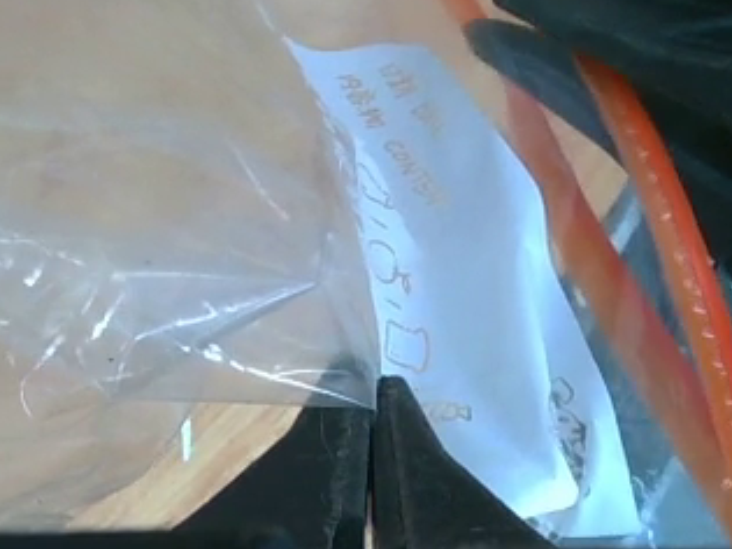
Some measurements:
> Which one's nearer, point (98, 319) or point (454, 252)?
Point (454, 252)
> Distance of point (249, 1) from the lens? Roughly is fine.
0.32 meters
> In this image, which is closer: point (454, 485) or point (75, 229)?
Point (454, 485)
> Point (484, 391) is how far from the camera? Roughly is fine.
0.17 meters
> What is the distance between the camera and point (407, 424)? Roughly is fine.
0.11 meters
